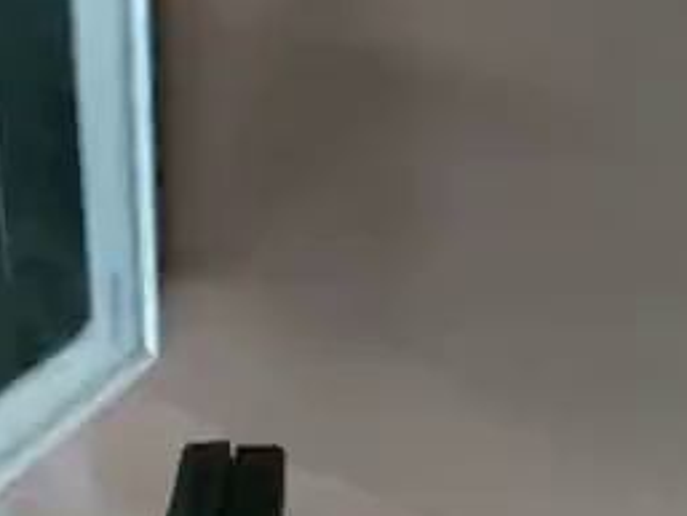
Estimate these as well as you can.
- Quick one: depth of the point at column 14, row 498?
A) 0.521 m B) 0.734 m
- B
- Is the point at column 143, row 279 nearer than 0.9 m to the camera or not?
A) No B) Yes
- B
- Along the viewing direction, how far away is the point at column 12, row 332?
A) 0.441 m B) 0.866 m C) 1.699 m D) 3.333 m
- A
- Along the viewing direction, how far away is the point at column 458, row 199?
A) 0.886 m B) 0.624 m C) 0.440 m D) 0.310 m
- C
